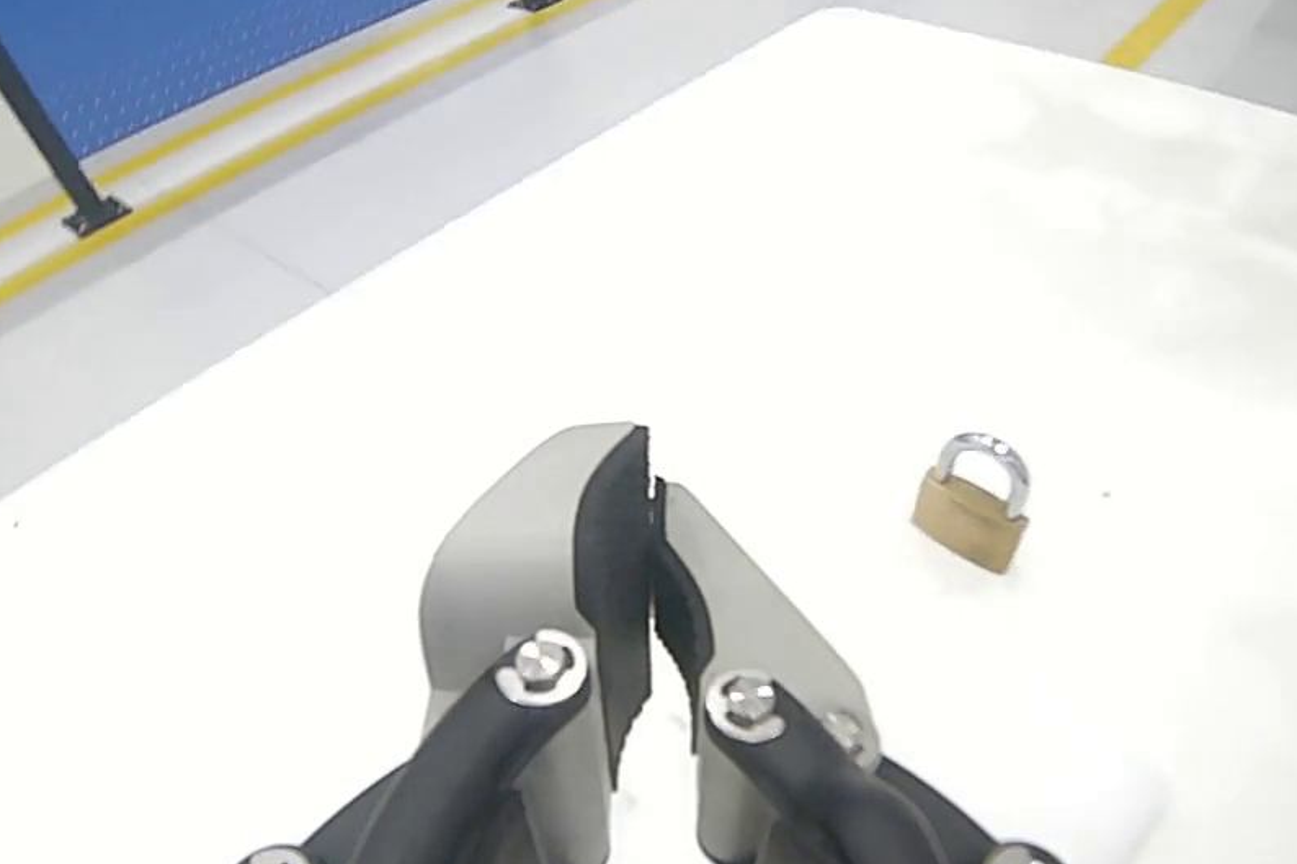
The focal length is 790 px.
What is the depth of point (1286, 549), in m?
0.323
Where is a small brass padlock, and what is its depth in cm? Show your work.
Position in the image: (953, 510)
Endpoints: (928, 472), (1027, 521)
Apparent size = sqrt((1027 - 928)^2 + (521 - 472)^2) = 110 px
Physical size: about 4.3 cm
Distance from the camera = focal length * physical size / apparent size = 790 * 4.3 / 110 = 30.9 cm
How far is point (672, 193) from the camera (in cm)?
53.1
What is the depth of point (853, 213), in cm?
50.1
